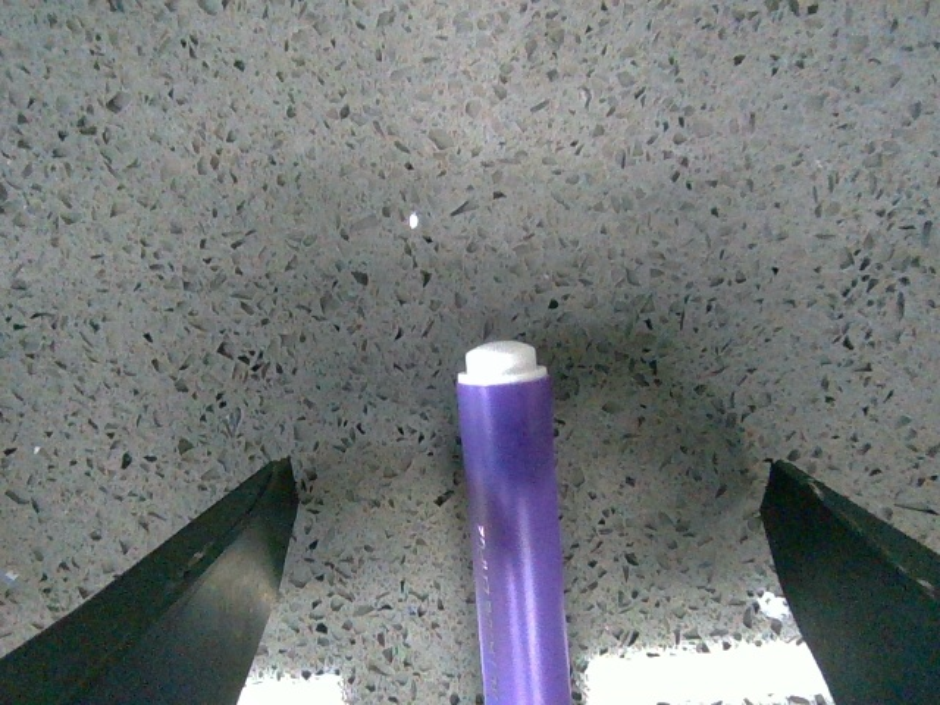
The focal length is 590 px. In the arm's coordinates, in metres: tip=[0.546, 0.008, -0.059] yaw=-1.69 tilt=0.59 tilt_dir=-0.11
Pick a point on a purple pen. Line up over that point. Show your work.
Purple pen: at (504, 389)
Spot straight below the gripper: (521, 484)
Offset right in the picture ≈ -0.004 m
Offset up in the picture ≈ 0.017 m
Picture right, in the arm's axes = (cos(yaw), sin(yaw)) = (cos(-1.69), sin(-1.69)) = (-0.119, -0.993)
Picture up, in the arm's axes = (-sin(yaw), cos(yaw)) = (0.993, -0.119)
Move = offset right × picture right + offset up × picture up = -0.004 × (-0.119, -0.993) + 0.017 × (0.993, -0.119) = (0.017, 0.002) m
Goal = tip + move = (0.546, 0.008) + (0.017, 0.002) = (0.563, 0.010) m
Length of the move = √(0.017² + 0.002²) = 0.017 m
Lined up to begin with (within 0.02 m)? 0.017 < 0.02, so yes
